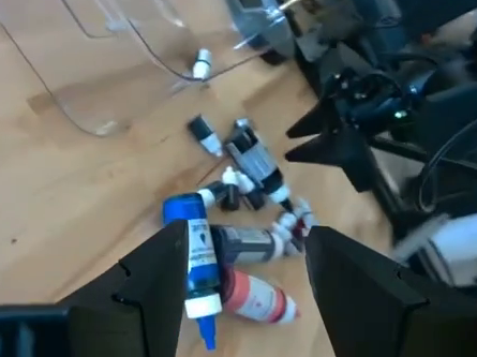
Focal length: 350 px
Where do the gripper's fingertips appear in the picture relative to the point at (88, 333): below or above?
above
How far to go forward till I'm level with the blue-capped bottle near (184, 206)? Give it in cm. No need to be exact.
13
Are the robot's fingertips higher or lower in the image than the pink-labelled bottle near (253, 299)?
higher
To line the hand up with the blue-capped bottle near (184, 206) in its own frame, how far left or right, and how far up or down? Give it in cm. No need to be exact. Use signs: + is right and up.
-4, -5
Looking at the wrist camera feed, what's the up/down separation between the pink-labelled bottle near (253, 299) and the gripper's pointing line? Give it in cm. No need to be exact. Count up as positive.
-12
